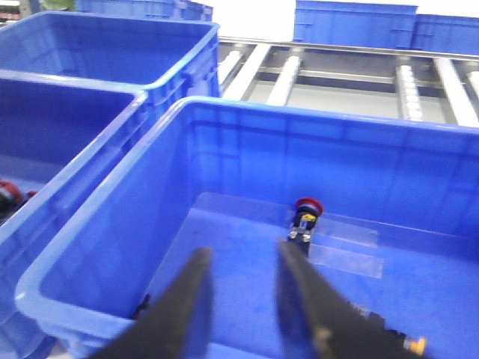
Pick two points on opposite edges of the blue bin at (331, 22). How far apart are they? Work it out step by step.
Actual size ≈ 41.3 cm
Edge pixels: (295, 21), (413, 27)
Size in pixels = √((413 − 295)² + (27 − 21)²) = 118 px
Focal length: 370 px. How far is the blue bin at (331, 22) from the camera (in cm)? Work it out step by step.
Distance = focal length × actual size / size in pixels = 370 × 41.3 / 118 = 129.5 cm
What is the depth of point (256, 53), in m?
1.037
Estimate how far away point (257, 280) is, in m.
0.452
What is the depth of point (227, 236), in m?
0.505
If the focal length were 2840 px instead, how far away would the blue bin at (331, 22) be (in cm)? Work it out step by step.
Distance = focal length × actual size / size in pixels = 2840 × 41.3 / 118 = 994.0 cm
